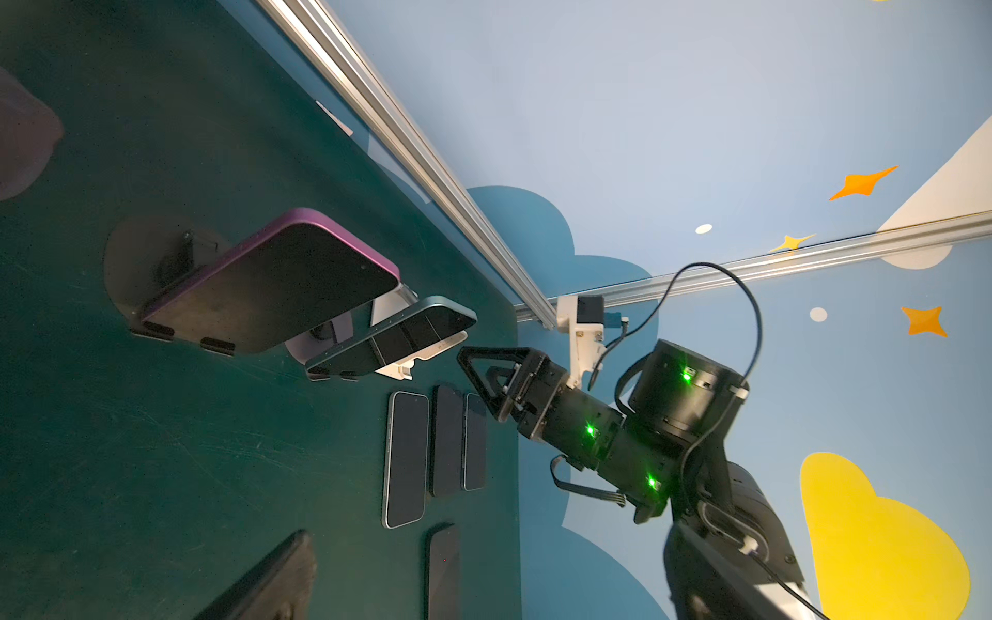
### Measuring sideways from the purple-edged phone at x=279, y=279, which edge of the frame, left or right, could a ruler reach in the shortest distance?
Left.

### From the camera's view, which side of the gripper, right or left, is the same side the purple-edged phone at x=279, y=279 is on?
Left.

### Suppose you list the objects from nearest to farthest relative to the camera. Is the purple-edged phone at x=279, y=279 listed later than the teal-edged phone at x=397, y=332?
No.

